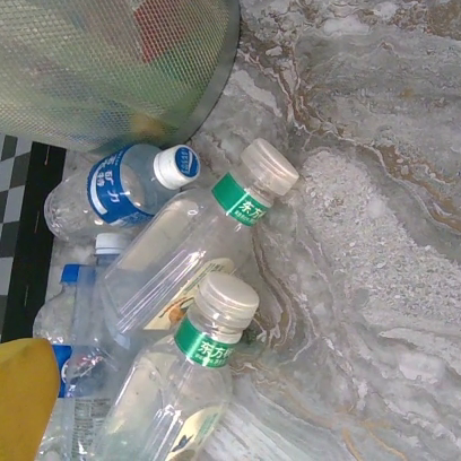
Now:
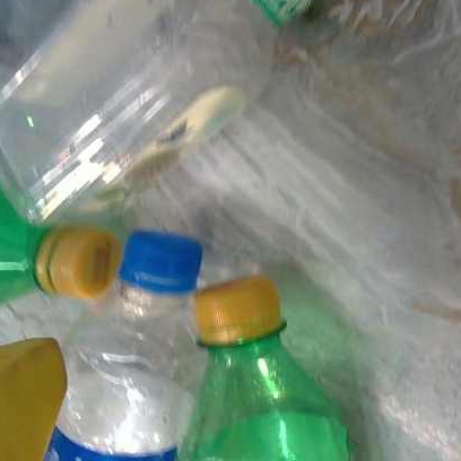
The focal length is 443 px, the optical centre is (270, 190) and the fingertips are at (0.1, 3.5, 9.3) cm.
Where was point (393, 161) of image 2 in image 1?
[309, 424]
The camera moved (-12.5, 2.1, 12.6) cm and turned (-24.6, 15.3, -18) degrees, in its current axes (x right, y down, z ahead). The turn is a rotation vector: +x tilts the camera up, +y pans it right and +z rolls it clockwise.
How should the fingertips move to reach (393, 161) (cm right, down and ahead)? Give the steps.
In image 1: (309, 424)
Lens distortion: small
With the camera's turn undone = (309, 424) rotated by (24.6, -15.3, 18) degrees = (152, 203)
Disparity in x = 152 - 393 = -241 px
Pixels from centre = 152 - 270 = -118 px
Depth = (focal length * move right - pixels from centre * move ahead) / disparity = (443 * (-12.5) - (-118) * 12.6) / (-241) = (-5537.5 - (-1486.8)) / (-241) = -4050.7 / (-241) = 16.8 cm
Right of the camera = (x - centre x) * depth / focal length = (393 - 270) * 16.8 / 443 = 4.7 cm
Down from the camera = (y - centre y) * depth / focal length = (161 - 190) * 16.8 / 443 = -1.1 cm
From the fingertips = (right, down, depth) - fingertips = (4.7, -1.1, 16.8) - (0.1, 3.5, 9.3) = (4.6, -4.6, 7.5) cm
Would closing now pinch that exact spot? no
